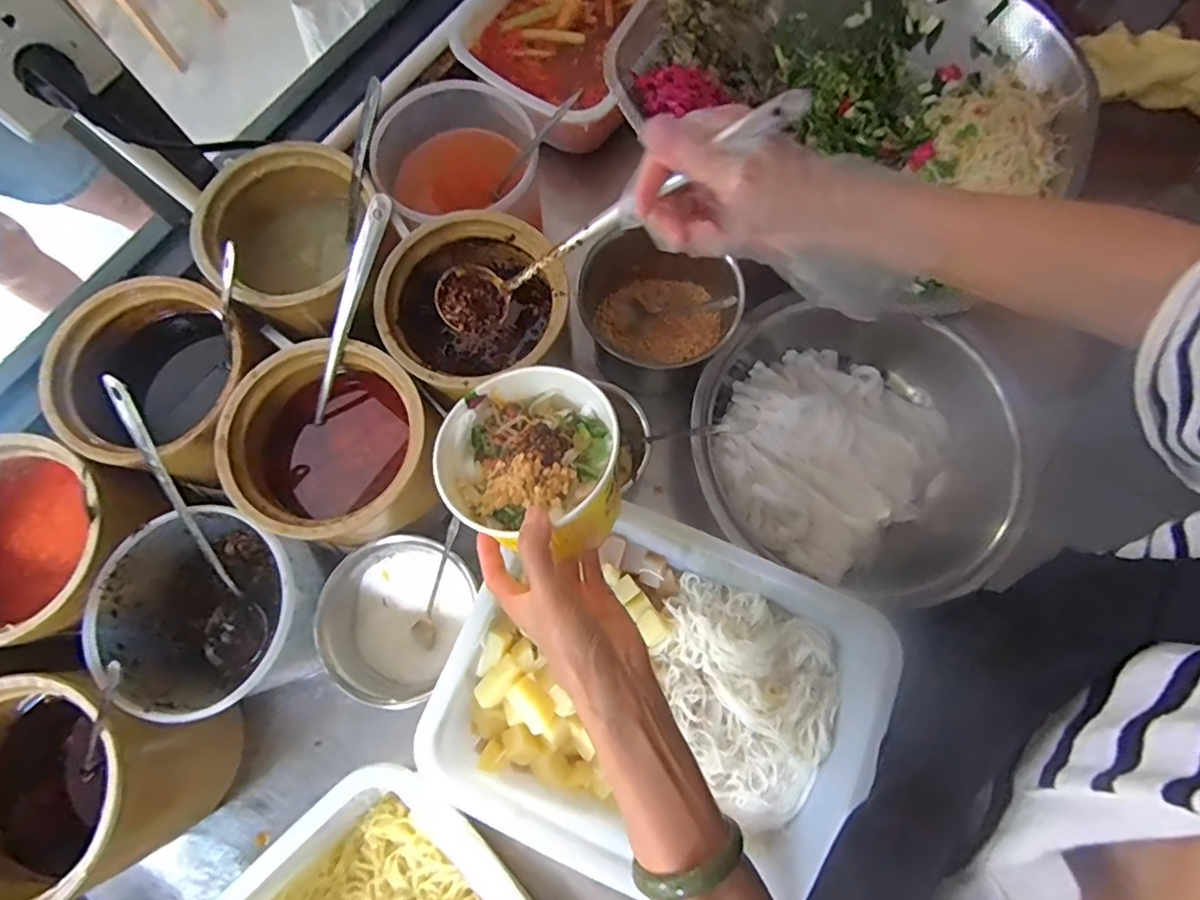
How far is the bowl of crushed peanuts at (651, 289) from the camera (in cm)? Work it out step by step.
Endpoints: (575, 300), (744, 300)
True size ≈ 17.3 cm
Size in pixels = 744 - 575 = 169 px
Focal length ≈ 580 px
Distance from the camera = focal length · true size / size in pixels = 580 · 17.3 / 169 = 59.4 cm
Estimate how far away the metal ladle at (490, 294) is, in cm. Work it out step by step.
Endpoints: (435, 309), (809, 110)
True size ≈ 26.9 cm
Size in pixels = √((809 - 435)² + (309 - 110)²) = 424 px
Distance from the camera = focal length · true size / size in pixels = 580 · 26.9 / 424 = 36.8 cm
